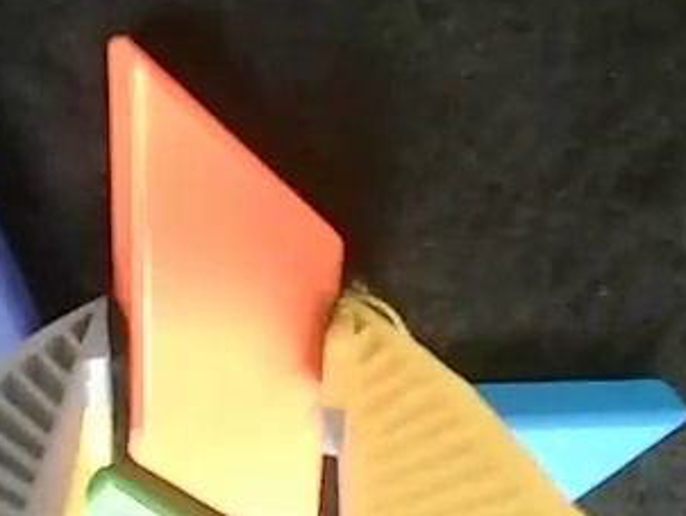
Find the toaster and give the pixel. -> I don't see the toaster anywhere in the frame.
i need the depth for pixel x=101, y=251
A rough figure will do. Tell me briefly. -> Depth: 4 inches.
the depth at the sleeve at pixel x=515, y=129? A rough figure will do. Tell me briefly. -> I can't spot any sleeve.
Need depth of the orange parallelogram at pixel x=226, y=258 from the camera. A rough figure will do. Tell me briefly. -> Depth: 4 inches.
Pixel x=380, y=14 — depth? A rough figure will do. Tell me briefly. -> The camera is 4 inches from pixel x=380, y=14.
